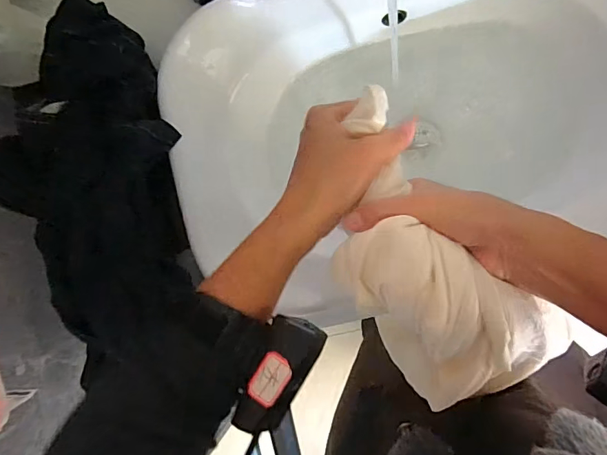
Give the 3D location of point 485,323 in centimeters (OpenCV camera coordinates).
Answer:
(12.5, 6.6, 29.3)

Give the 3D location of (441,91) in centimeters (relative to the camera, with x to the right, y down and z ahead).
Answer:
(17.5, -17.4, 52.8)

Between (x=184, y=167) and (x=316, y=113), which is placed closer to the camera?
(x=316, y=113)

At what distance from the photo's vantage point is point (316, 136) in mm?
319

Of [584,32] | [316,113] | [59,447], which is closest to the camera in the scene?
[59,447]

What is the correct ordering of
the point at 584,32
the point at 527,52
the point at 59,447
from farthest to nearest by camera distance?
the point at 527,52 > the point at 584,32 > the point at 59,447

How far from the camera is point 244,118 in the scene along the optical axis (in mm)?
530

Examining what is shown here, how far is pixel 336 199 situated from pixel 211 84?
26.0cm

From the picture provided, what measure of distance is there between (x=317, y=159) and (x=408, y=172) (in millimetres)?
274

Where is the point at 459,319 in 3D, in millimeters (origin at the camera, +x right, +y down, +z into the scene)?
(103, 60, 282)

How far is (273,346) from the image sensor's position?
281 mm

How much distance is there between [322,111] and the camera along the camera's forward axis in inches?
12.99

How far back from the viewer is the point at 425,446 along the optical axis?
37.0 centimetres

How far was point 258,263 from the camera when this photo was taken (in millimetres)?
291

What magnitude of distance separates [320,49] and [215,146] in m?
0.174

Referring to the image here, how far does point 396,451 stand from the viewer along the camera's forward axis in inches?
15.40

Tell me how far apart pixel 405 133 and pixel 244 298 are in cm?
16.8

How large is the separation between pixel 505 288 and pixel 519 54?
0.329 m

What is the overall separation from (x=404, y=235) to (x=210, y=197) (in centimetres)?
28.1

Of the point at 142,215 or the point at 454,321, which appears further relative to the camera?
the point at 142,215

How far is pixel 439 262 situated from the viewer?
0.277 m

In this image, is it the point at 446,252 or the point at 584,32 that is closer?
the point at 446,252

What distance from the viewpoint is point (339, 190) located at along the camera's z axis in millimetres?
300
